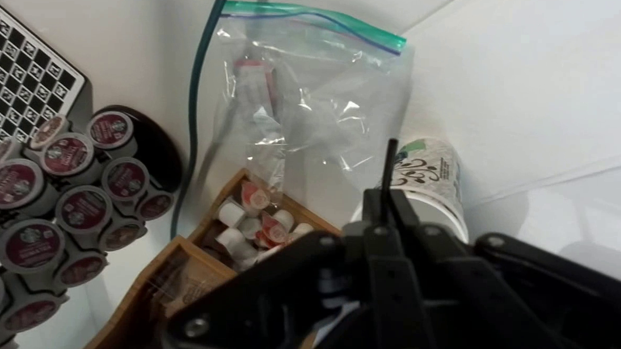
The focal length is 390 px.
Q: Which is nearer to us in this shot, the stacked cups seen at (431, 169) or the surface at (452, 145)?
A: stacked cups seen at (431, 169)
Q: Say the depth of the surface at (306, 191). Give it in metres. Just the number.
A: 0.465
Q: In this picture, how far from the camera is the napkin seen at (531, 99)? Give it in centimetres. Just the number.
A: 31.9
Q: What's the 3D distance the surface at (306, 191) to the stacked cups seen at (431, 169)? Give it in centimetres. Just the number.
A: 19.0
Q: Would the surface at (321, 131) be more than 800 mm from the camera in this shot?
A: No
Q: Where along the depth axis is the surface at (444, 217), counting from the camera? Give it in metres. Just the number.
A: 0.263
